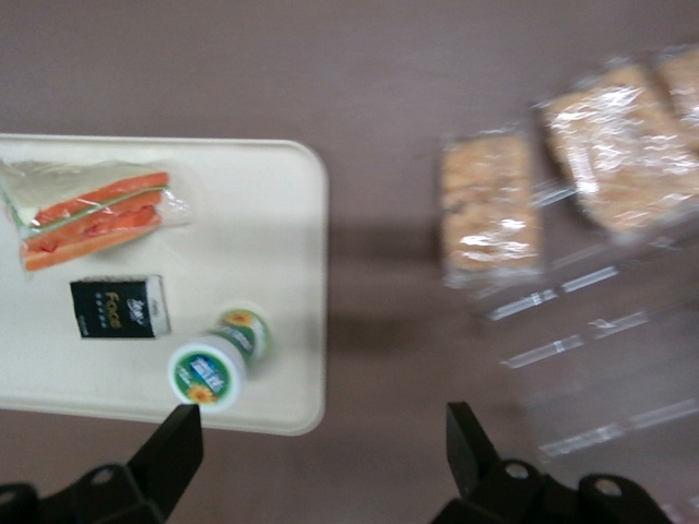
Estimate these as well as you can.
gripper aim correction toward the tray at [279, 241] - 56 millimeters to the left / 44 millimeters up.
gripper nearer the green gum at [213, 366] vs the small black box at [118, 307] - The green gum.
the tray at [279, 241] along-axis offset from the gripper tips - 215 millimeters.
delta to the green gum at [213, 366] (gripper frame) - 94 millimeters to the left / 42 millimeters down / 148 millimeters forward.
